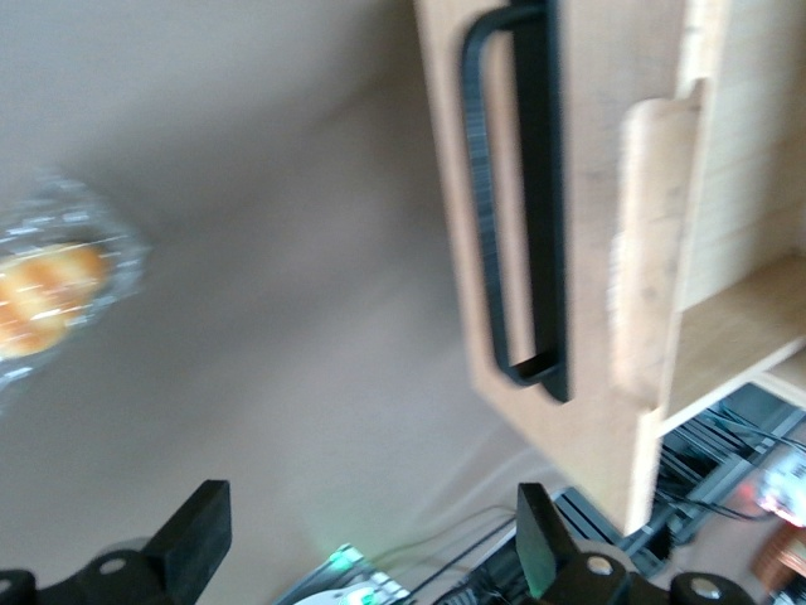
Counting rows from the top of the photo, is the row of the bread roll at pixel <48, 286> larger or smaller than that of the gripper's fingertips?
smaller

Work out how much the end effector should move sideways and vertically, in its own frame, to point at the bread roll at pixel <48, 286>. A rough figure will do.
left: 0.25 metres and up: 0.04 metres

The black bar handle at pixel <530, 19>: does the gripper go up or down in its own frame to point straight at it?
up

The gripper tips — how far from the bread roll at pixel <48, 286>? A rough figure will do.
about 0.33 metres

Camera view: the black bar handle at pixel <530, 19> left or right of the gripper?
right

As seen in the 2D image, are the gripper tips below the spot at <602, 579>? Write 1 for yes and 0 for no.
0

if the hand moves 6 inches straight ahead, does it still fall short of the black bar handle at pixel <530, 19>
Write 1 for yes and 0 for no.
0

